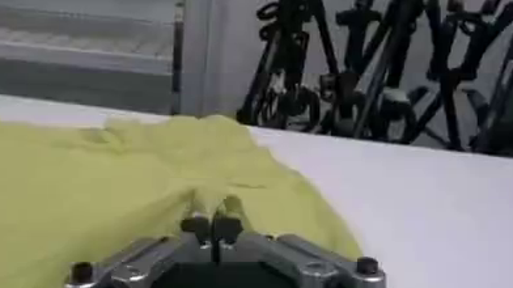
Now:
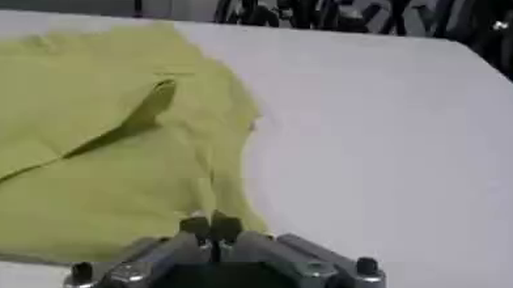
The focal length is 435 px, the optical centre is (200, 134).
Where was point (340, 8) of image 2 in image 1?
[386, 91]
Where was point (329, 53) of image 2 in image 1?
[416, 178]
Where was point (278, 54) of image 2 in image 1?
[357, 178]
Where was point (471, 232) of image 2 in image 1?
out of view
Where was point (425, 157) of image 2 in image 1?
out of view
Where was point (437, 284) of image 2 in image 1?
out of view
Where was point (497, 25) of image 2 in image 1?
out of view
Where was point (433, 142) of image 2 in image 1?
out of view
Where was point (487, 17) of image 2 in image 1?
out of view
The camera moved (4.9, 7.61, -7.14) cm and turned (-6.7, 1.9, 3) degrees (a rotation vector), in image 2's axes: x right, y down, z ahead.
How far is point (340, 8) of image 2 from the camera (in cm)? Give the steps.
Same point in image 1: (386, 91)
Lens distortion: small
With the camera's turn undone = (386, 91) rotated by (6.7, -1.9, -3) degrees = (369, 30)
Shift in x = 369 − 340 = 29 px
Pixels from centre = 369 − 200 = 169 px
Depth = (focal length × move right − pixels from centre × move ahead) / shift = (435 × 4.9 − 169 × (-7.14)) / 29 = (2131.5 − (-1206.66)) / 29 = 3338.16 / 29 = 115.1 cm
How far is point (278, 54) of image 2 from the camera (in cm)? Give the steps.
Same point in image 1: (357, 178)
Lens distortion: small
With the camera's turn undone = (357, 178) rotated by (6.7, -1.9, -3) degrees = (341, 119)
Shift in y = 119 − 54 = 65 px
Pixels from centre = 119 − 134 = -15 px
Depth = (focal length × move down − pixels from centre × move ahead) / shift = (435 × 7.61 − (-15) × (-7.14)) / 65 = (3310.35 − 107.1) / 65 = 3203.25 / 65 = 49.3 cm
